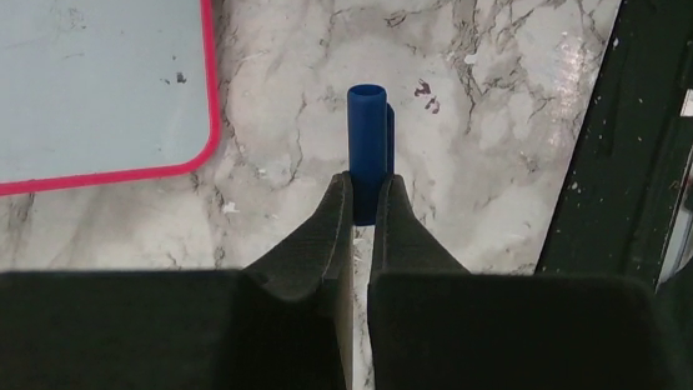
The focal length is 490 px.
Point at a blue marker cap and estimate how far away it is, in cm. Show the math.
Position in the image: (368, 131)
Opposite edges: (348, 155), (393, 155)
Span in pixels = 393 - 348 = 45 px
True span ~ 1.3 cm
Depth = focal length * true span / span in pixels = 490 * 1.3 / 45 = 14.2 cm
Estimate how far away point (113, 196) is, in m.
0.290
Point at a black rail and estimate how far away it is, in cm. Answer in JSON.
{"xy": [689, 69], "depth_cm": 28.0}
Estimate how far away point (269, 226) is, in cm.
28.2
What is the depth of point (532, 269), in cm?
27.1
